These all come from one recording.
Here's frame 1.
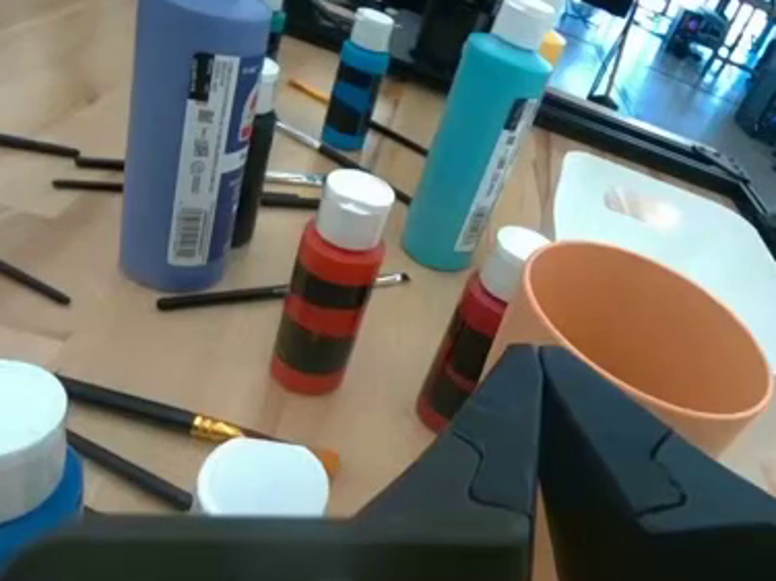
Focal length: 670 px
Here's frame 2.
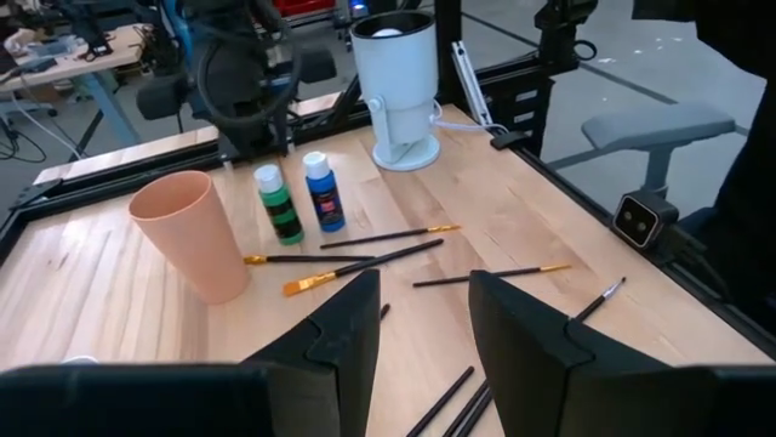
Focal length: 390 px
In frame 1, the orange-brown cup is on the right.
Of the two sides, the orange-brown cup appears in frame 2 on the left.
